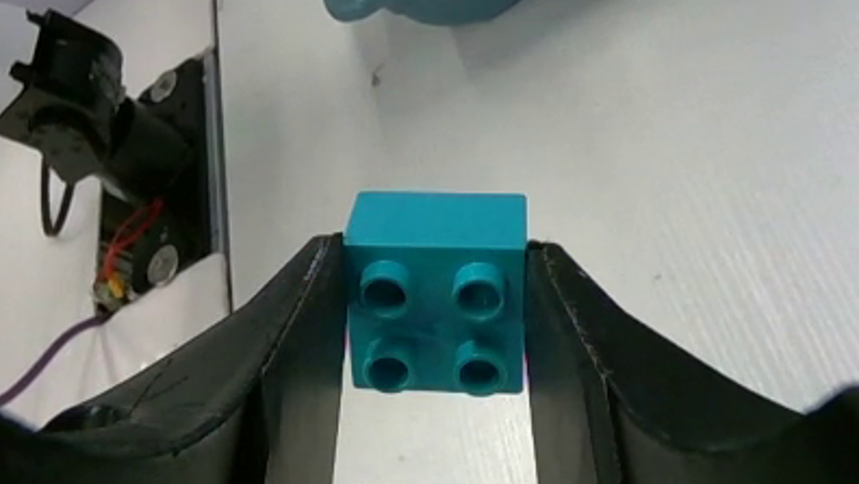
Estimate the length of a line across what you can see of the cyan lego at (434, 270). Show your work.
Real size ≈ 3.5 cm
Edge pixels: (432, 388), (436, 193)
Size in pixels = √((436 − 432)² + (388 − 193)²) = 195 px
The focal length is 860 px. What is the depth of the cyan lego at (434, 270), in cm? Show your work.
Distance from the camera = focal length × real size ÷ size in pixels = 860 × 3.5 ÷ 195 = 15.4 cm
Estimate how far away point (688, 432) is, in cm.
6.6
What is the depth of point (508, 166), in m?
0.475
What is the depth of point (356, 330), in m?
0.147
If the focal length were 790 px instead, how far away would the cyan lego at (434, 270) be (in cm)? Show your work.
Distance from the camera = focal length × real size ÷ size in pixels = 790 × 3.5 ÷ 195 = 14.2 cm
